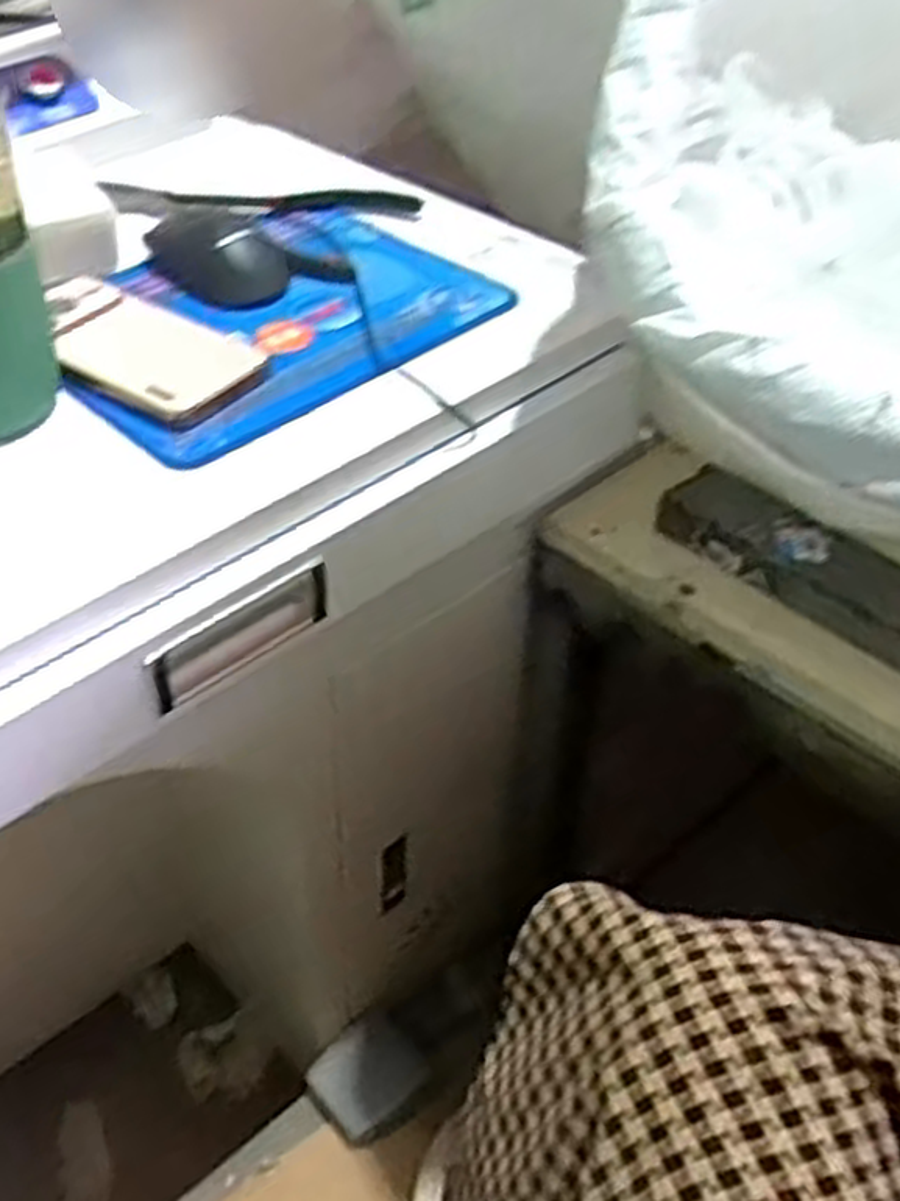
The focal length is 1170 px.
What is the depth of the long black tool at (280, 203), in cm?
80.8
